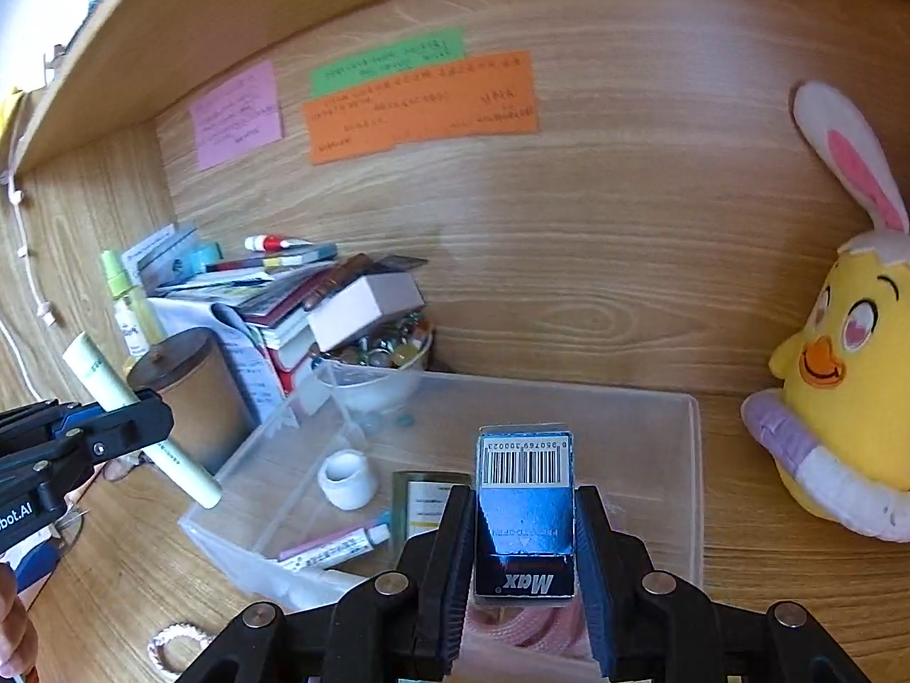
Q1. left or right: which way does the yellow chick plush go to reach the barcode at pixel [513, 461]?
A1. left

Q2. Pick the white tube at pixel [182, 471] as your reference: is the yellow chick plush to the left or to the right in the frame?
A2. right

Q3. Is the width of the barcode small enough for fingers that open to 3 cm? (yes/no)
A3. Yes.

